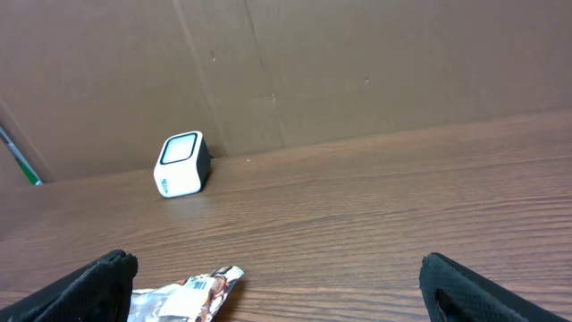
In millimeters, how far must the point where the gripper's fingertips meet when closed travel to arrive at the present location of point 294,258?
269

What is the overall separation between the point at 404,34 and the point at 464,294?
1.740 feet

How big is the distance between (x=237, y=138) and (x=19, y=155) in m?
0.757

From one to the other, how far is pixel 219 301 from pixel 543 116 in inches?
23.65

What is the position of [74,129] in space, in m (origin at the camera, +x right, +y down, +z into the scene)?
(-0.573, -0.084, 0.788)

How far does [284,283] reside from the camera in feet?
1.050

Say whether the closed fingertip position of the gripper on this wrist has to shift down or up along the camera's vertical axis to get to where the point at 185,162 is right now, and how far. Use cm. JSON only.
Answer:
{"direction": "up", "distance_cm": 3.0}

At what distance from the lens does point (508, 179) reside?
37.9cm

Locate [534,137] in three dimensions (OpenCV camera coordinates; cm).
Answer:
(39.5, -3.5, 45.1)

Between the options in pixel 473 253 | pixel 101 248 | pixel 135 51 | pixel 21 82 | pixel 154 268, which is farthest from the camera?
pixel 21 82

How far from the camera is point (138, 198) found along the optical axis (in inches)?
24.08

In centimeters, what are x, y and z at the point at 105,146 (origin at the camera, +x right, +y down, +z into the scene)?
(-48.6, -3.7, 78.9)

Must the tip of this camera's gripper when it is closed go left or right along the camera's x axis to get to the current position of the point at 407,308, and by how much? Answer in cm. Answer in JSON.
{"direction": "right", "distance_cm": 11.3}

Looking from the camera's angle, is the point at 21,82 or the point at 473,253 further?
the point at 21,82

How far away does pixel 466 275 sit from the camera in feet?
0.243

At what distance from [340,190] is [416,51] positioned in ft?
0.958

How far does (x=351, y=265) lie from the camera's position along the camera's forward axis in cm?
32.0

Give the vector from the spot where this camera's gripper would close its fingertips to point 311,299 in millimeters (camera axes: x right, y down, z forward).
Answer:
(29, 107, 199)

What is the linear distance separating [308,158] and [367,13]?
281 mm

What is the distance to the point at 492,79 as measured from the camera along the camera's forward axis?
513 millimetres

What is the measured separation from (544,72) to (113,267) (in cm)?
66.9

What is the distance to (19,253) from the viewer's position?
0.526 meters

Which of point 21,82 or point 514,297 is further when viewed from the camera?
point 21,82

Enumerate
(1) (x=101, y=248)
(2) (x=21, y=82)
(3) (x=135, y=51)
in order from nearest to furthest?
(1) (x=101, y=248) → (3) (x=135, y=51) → (2) (x=21, y=82)

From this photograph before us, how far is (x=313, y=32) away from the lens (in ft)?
1.761

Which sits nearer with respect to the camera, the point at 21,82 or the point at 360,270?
the point at 360,270

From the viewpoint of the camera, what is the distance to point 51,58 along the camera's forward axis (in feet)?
2.271
